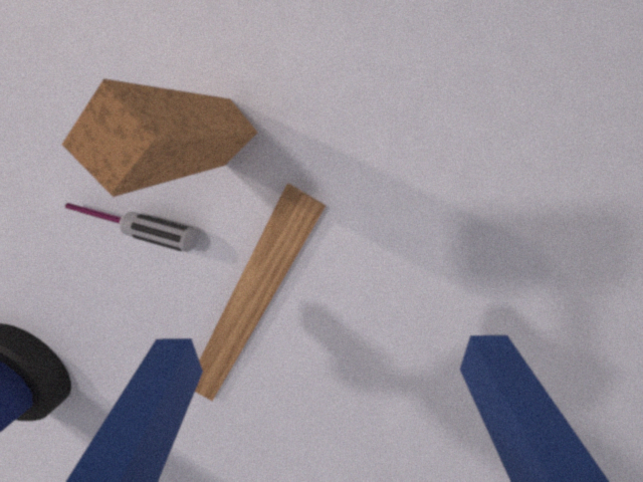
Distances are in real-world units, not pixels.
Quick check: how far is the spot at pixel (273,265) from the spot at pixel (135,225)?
8.0 cm
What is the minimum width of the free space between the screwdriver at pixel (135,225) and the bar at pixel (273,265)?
3.1 cm
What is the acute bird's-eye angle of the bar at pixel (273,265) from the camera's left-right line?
61°
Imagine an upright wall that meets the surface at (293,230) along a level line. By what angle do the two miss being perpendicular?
0°
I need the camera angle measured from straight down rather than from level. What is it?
24°
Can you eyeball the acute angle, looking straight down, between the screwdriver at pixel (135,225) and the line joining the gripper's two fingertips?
14°
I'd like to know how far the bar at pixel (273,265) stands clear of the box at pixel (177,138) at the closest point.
2.8 cm
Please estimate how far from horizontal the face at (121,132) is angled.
0°
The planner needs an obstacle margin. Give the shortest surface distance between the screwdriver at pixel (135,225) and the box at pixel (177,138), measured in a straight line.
4.1 cm
